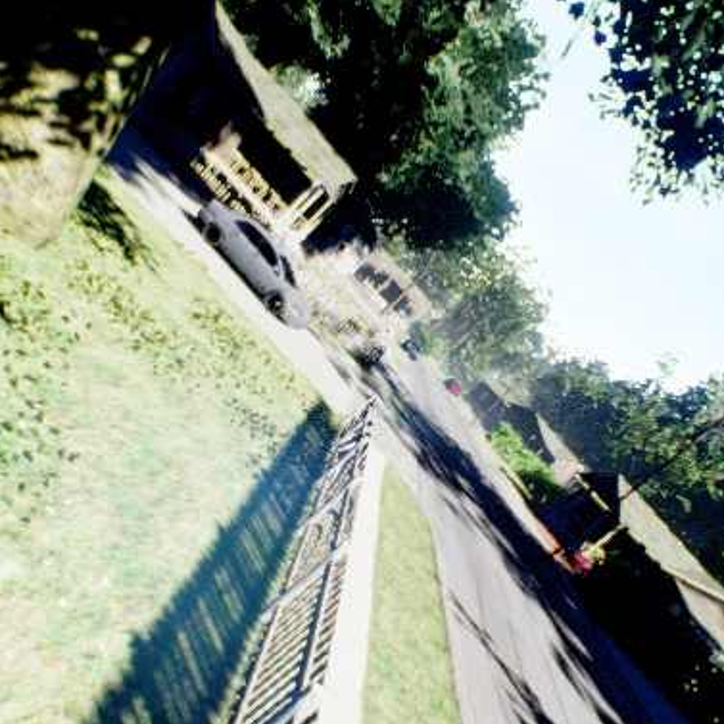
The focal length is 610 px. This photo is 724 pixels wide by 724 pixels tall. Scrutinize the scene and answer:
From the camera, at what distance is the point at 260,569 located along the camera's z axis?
741 centimetres

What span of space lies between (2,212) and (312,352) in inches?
513

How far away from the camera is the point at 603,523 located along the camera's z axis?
5288 centimetres

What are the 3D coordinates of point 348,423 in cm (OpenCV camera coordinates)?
(-36, 166, 1612)

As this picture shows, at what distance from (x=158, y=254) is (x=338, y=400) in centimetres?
688

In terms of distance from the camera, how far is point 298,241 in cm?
4540

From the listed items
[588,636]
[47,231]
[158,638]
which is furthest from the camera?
[588,636]

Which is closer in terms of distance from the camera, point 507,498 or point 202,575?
point 202,575

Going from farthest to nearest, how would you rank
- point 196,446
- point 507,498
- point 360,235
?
point 360,235 > point 507,498 > point 196,446

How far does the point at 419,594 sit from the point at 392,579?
2.90 ft

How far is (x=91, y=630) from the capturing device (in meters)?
4.65

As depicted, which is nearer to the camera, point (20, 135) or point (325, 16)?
point (20, 135)

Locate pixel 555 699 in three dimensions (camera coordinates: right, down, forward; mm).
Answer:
(4450, 7764, 13334)

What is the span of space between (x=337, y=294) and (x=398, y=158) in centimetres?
1124

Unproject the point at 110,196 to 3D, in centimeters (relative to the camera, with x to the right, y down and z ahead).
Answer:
(-602, -388, 1526)

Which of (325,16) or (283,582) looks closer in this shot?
(283,582)

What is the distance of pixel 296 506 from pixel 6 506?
537 cm

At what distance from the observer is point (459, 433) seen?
45.7m

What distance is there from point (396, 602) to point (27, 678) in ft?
22.4

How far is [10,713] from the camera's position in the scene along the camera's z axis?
366 centimetres

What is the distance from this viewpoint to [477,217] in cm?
4367

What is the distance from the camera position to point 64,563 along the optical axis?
196 inches

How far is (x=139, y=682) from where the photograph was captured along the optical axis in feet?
15.1
